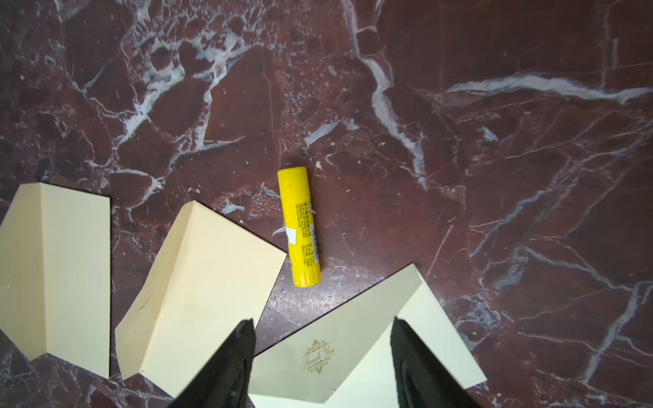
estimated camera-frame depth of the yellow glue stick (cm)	19
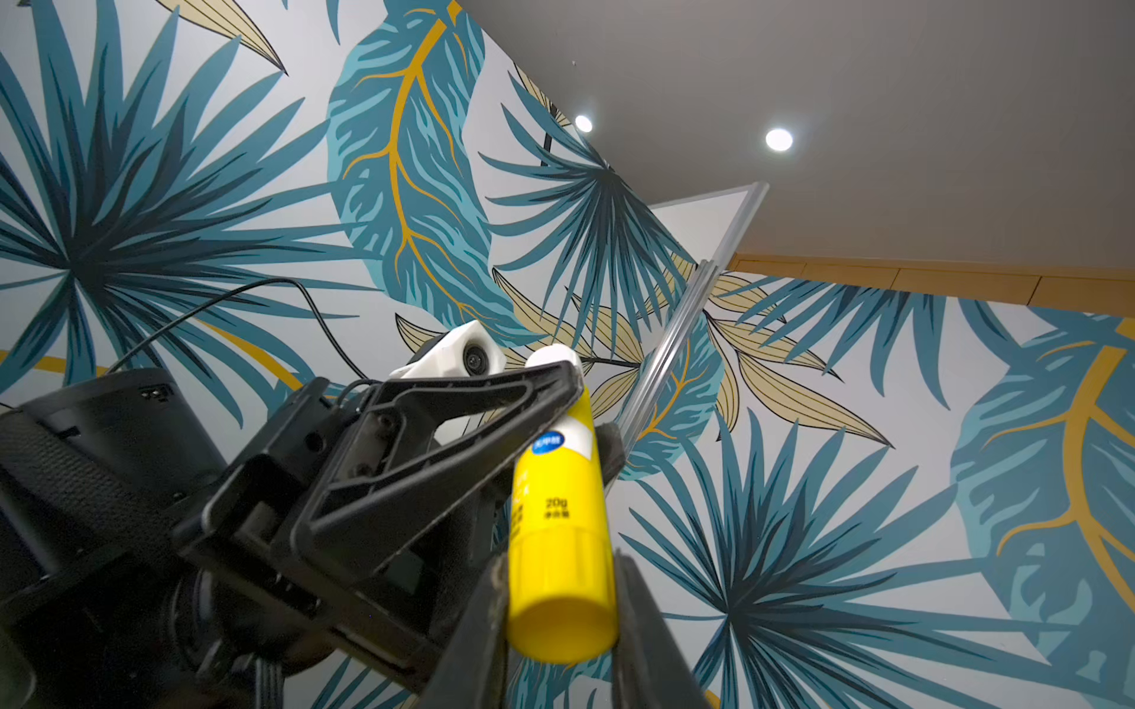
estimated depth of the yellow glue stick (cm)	8
